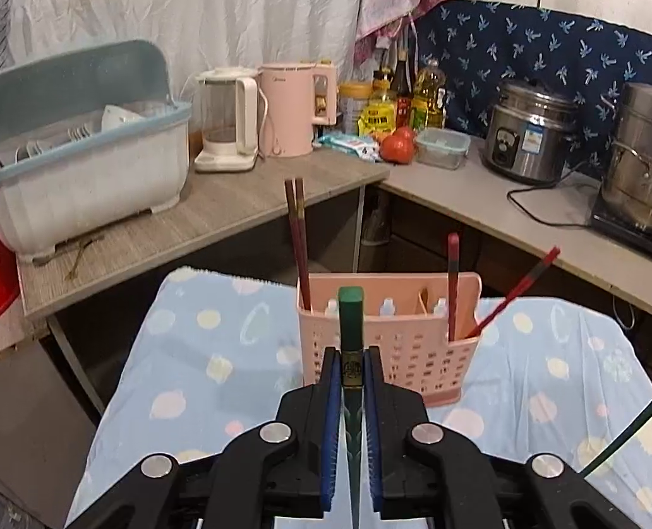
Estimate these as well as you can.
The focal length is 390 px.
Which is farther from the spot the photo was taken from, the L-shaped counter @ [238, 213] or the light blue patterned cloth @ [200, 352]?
The L-shaped counter.
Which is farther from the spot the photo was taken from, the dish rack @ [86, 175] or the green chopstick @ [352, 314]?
The dish rack.
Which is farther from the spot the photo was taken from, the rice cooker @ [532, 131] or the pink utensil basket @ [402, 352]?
The rice cooker.
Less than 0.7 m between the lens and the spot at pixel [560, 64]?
Nope.
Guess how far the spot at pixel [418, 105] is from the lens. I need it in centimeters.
Approximately 114.5 cm.
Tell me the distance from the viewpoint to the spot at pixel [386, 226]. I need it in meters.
Approximately 1.109 m.
